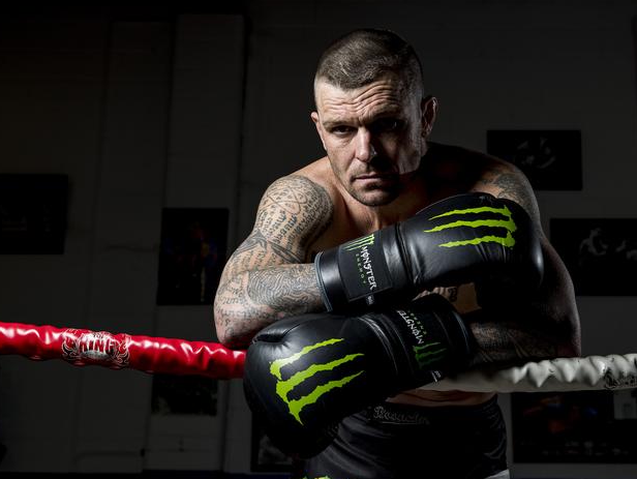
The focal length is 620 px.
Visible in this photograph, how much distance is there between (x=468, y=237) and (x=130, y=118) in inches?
129

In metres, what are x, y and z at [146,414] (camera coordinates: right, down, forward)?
(-0.96, 0.97, 3.44)

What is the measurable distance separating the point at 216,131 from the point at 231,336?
2.72 meters

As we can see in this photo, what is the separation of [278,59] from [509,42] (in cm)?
137

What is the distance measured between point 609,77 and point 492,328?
10.5ft

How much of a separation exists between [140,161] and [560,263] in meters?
3.10

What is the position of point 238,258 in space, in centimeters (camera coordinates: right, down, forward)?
(-15, 3, 116)

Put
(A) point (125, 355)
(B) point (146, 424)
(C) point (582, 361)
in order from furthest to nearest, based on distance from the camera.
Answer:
(B) point (146, 424), (A) point (125, 355), (C) point (582, 361)

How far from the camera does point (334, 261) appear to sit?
0.94 meters

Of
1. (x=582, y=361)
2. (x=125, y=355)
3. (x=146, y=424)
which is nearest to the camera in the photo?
(x=582, y=361)

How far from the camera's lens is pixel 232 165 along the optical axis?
11.8ft

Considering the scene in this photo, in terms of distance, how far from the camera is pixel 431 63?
3.66m

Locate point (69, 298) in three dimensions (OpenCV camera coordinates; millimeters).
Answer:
(-1454, 345, 3621)

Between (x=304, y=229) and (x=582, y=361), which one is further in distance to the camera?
(x=304, y=229)

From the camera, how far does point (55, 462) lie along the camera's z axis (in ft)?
11.2

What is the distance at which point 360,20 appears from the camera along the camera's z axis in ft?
12.3

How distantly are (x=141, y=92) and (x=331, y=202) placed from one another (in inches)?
112

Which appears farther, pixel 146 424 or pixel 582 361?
pixel 146 424

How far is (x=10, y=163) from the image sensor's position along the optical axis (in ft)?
12.3

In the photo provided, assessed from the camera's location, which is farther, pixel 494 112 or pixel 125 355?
pixel 494 112

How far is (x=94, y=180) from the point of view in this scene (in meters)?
3.74

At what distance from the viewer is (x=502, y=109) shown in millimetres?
3588

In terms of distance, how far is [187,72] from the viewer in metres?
3.67
